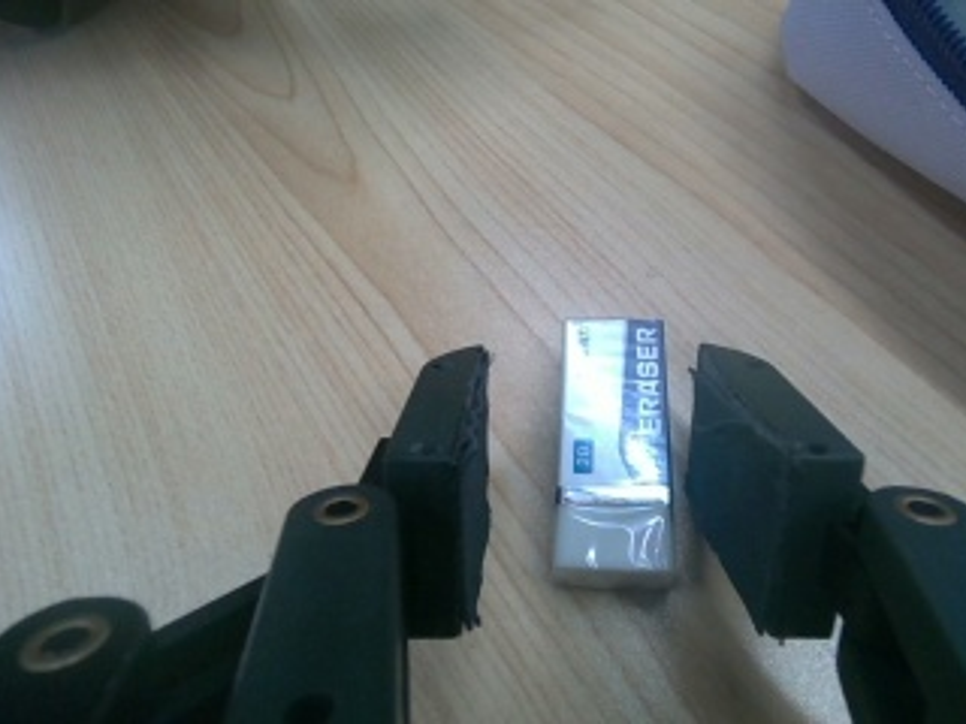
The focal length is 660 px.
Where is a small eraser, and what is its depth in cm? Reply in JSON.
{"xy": [614, 523], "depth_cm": 9.6}
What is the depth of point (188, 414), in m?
0.124
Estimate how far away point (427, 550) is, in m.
0.071
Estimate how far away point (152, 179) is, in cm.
16.1
